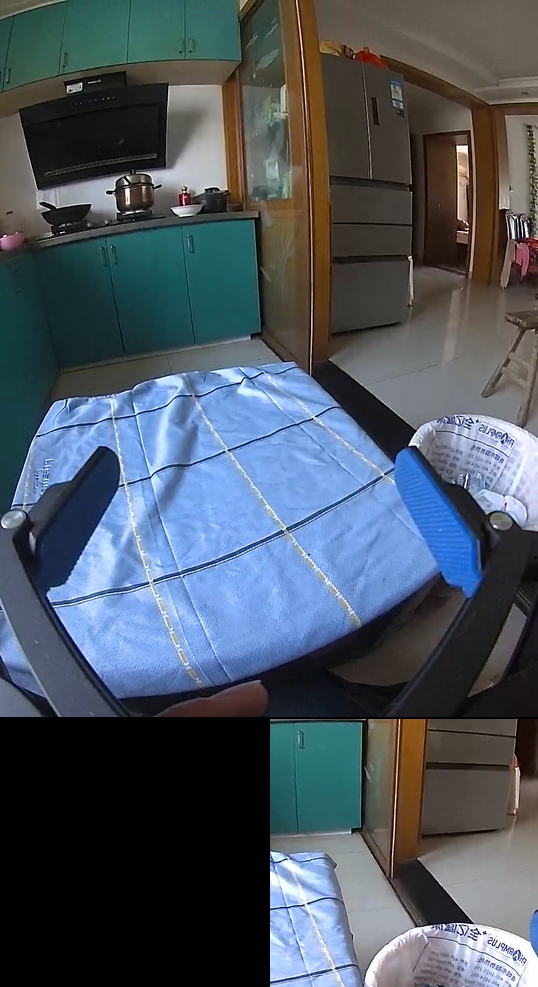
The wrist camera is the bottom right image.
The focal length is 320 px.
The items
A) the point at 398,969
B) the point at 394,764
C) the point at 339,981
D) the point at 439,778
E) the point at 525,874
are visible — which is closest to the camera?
the point at 339,981

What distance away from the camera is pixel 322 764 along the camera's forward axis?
1838 mm

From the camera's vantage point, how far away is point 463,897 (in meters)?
1.484

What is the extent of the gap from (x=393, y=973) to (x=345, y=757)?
65.08 inches

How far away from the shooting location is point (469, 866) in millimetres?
1776

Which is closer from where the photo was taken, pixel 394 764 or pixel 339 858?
pixel 394 764

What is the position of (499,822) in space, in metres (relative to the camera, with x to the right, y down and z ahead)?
(0.718, -0.221, 2.291)

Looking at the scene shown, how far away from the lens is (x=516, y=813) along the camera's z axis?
2782 mm

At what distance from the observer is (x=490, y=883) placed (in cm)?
161.9

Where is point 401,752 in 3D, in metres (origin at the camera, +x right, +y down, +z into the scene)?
(-0.010, -0.444, 1.349)

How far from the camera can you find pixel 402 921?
1301 mm

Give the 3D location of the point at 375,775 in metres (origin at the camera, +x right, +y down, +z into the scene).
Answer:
(-0.163, -0.431, 1.729)

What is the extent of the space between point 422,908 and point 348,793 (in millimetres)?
975

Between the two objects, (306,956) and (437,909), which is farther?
(437,909)

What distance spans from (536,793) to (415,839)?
8.210 feet

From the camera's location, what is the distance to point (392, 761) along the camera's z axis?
4.756ft

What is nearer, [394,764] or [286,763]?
[394,764]

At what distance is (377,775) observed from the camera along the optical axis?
5.592 ft

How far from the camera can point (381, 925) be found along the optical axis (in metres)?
1.264

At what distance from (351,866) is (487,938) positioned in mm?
1273

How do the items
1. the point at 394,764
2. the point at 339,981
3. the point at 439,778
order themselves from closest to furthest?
the point at 339,981 < the point at 394,764 < the point at 439,778

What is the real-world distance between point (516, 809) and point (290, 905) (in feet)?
8.569

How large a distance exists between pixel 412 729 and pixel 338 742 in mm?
583
